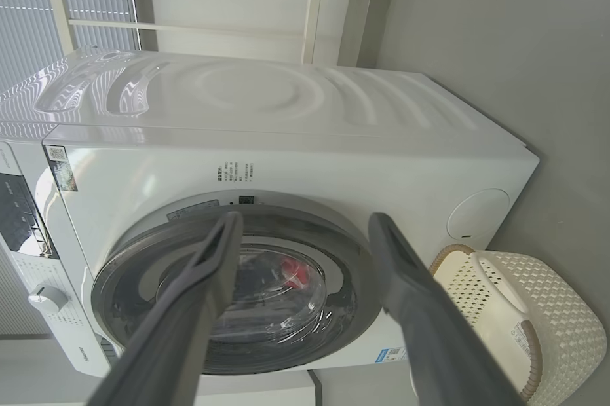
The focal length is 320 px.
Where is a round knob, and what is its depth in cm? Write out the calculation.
Position in the image: (46, 298)
Edge pixels: (36, 287), (59, 310)
Apparent size = √((59 - 36)² + (310 - 287)²) = 33 px
Actual size ≈ 4.9 cm
Depth = focal length × actual size / apparent size = 320 × 4.9 / 33 = 47.5 cm
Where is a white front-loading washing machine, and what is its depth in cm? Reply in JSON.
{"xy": [133, 143], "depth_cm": 37.6}
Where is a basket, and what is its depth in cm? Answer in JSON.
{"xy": [538, 328], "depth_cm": 34.9}
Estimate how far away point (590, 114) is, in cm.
40.8
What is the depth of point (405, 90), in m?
0.685
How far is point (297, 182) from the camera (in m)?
0.428
